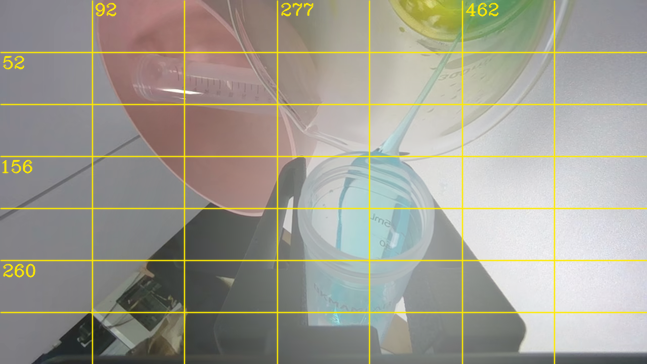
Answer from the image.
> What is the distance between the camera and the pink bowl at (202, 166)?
9.9 inches, roughly.
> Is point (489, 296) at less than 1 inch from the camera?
no
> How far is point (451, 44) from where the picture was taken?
It's 6.5 inches away.
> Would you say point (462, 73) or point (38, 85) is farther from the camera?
The more distant is point (38, 85).
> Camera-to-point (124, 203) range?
I'd estimate 17.7 inches.
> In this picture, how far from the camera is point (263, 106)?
It's roughly 8.4 inches from the lens.
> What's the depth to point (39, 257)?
14.5 inches, roughly.
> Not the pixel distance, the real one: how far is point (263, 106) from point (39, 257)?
Looks like 13.9 inches.
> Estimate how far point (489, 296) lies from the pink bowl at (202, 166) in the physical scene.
It comes to 8.9 inches.
